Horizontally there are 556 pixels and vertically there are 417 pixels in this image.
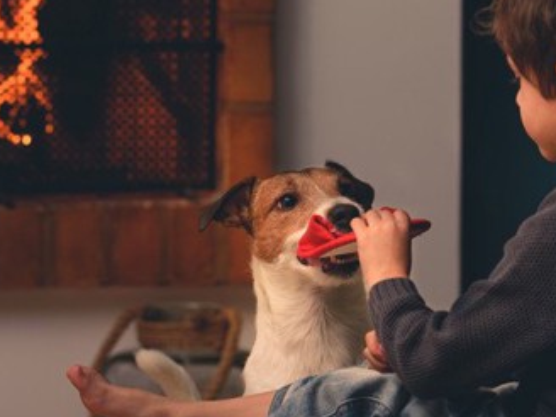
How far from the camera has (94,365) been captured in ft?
10.6

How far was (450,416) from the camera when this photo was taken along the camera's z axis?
199 cm

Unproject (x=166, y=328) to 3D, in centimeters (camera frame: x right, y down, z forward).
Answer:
(-20, 21, 320)

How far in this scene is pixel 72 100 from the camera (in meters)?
3.36

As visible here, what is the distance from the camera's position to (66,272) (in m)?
3.28

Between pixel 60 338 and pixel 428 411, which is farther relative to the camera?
pixel 60 338

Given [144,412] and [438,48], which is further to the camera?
[438,48]

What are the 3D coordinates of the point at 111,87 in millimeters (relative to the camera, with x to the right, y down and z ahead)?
(-312, -227, 3360)

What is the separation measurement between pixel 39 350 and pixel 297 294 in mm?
951

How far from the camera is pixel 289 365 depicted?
251 cm

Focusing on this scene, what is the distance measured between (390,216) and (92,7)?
55.6 inches

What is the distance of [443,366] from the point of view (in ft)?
6.18

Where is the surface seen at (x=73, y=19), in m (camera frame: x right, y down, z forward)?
(-0.38, -0.35, 3.34)

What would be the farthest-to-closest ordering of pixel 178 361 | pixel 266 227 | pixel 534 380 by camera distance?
1. pixel 178 361
2. pixel 266 227
3. pixel 534 380

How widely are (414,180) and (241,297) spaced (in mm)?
398

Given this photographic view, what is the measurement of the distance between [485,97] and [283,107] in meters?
0.45

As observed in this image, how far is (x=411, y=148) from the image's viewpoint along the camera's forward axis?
3.44 m

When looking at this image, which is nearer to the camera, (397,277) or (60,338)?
(397,277)

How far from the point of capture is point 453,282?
3.45m

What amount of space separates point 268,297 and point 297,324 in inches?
2.9

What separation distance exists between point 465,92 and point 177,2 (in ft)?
2.05

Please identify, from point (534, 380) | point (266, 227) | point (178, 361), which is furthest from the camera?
point (178, 361)

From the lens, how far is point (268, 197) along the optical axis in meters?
2.63
